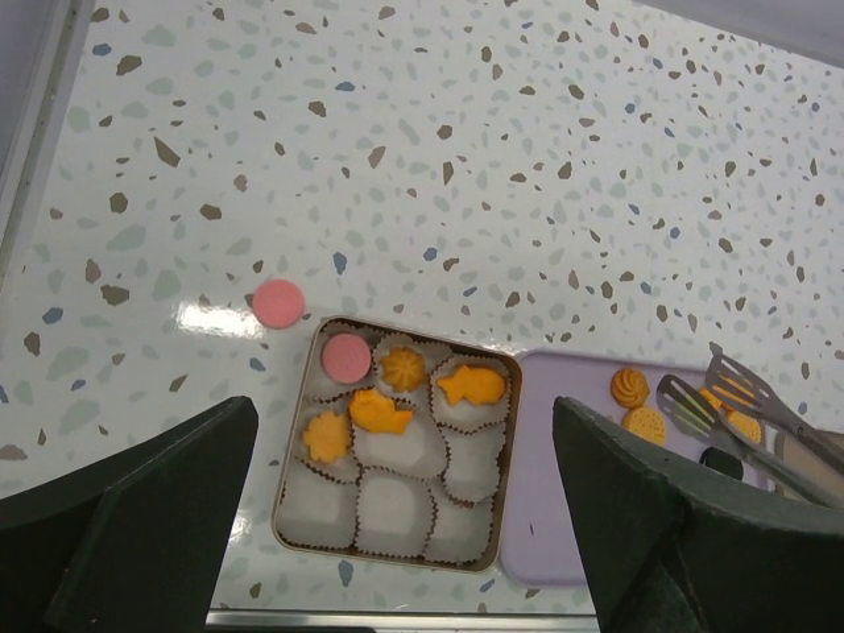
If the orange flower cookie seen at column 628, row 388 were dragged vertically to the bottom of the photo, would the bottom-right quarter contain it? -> yes
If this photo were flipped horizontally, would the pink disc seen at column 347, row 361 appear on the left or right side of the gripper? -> right
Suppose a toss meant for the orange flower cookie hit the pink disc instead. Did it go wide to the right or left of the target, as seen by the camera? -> left
